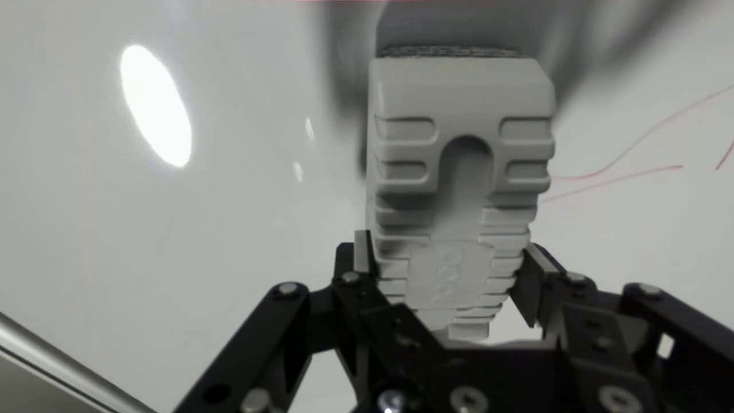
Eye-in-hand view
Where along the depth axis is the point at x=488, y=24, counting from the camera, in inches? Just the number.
6.5
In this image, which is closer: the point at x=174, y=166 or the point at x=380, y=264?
point at x=380, y=264
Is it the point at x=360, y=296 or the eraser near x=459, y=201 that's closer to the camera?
point at x=360, y=296
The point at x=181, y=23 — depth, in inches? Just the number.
6.3
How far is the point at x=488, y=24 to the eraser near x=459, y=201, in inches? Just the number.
3.0
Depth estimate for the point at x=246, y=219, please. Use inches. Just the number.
8.9
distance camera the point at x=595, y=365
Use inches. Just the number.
3.3
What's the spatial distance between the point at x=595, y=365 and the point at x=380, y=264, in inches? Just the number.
3.2
